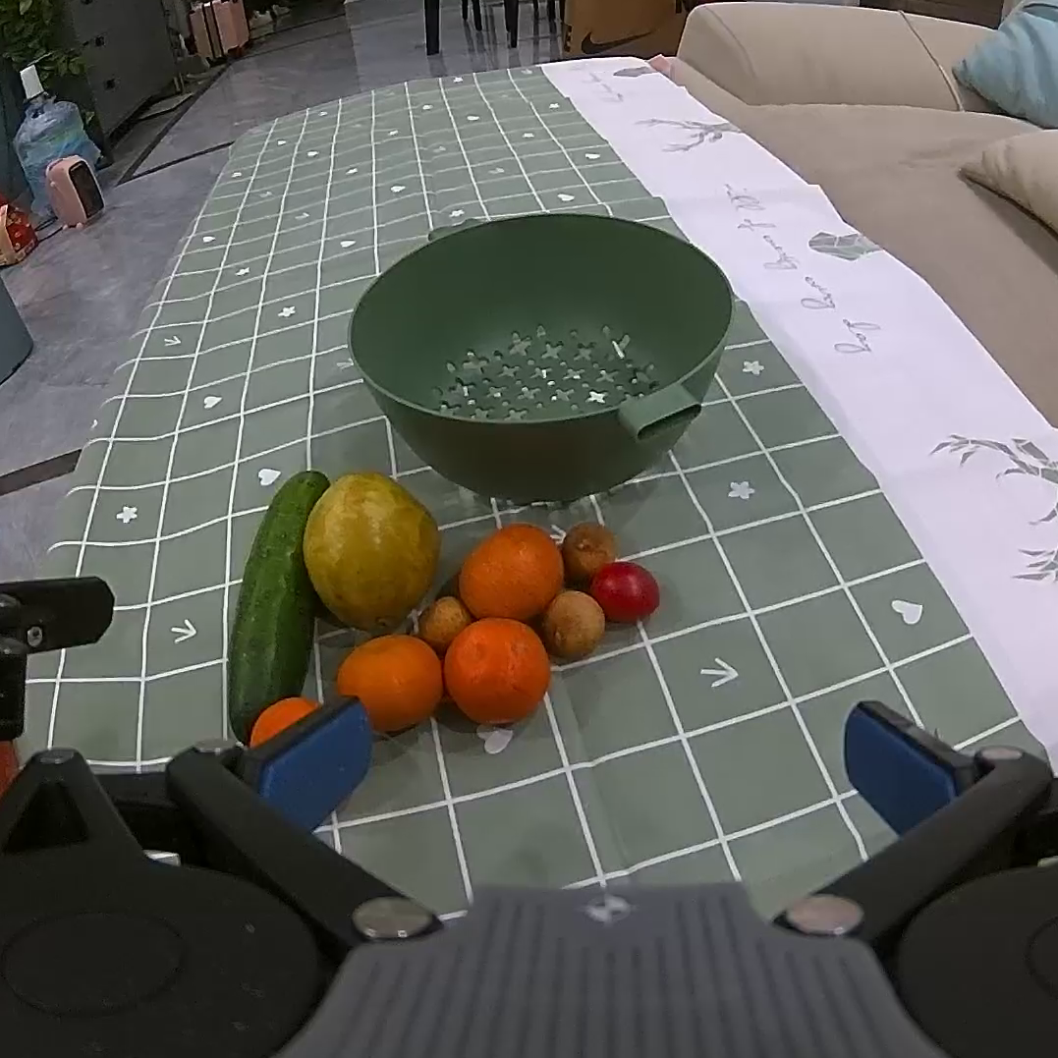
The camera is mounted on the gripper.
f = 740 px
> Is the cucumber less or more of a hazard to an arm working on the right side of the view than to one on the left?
less
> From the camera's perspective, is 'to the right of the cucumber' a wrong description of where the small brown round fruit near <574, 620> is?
no
